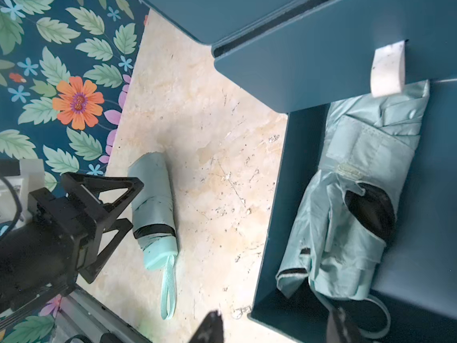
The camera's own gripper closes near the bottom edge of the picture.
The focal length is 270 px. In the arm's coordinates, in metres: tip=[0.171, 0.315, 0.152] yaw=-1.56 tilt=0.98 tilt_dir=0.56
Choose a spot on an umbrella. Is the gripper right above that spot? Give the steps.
Umbrella: at (152, 204)
Where the gripper would land: (380, 299)
Gap right in the picture ≈ -0.279 m
Gap up in the picture ≈ 0.097 m
Picture right, in the arm's axes = (cos(yaw), sin(yaw)) = (cos(-1.56), sin(-1.56)) = (0.011, -1.000)
Picture up, in the arm's axes = (-sin(yaw), cos(yaw)) = (1.000, 0.011)
Move = gap right · picture right + gap up · picture up = -0.279 · (0.011, -1.000) + 0.097 · (1.000, 0.011) = (0.094, 0.280) m
Goal = tip + move = (0.171, 0.315) + (0.094, 0.280) = (0.265, 0.595) m
Length of the move = √(0.094² + 0.280²) = 0.295 m
Lined up (within 0.02 m)? 0.295 ≥ 0.02, so no
